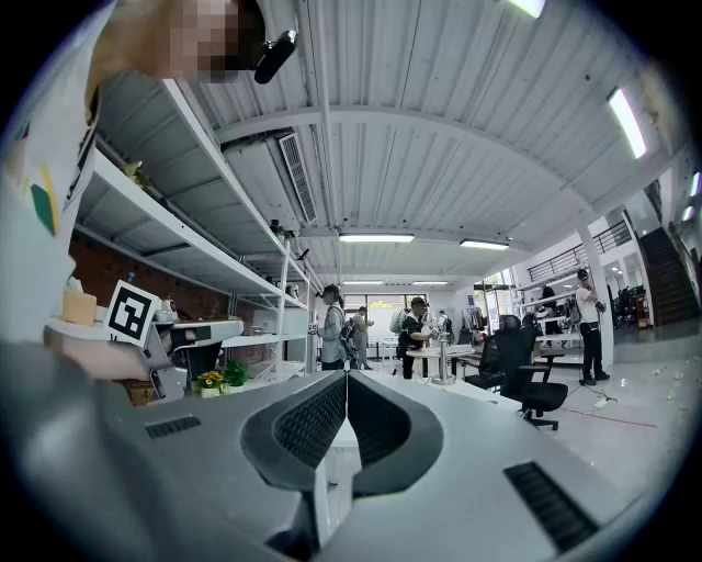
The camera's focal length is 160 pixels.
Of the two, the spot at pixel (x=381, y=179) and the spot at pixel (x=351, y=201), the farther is the spot at pixel (x=351, y=201).
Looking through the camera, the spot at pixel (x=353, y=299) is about 19.5 ft away.
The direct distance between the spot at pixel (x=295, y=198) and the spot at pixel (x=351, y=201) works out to 2.7 ft.
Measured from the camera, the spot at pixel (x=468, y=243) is 8.5 ft away.
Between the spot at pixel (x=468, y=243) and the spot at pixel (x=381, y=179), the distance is 6.5 ft.
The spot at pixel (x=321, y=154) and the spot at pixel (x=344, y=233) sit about 3.9 ft from each other.
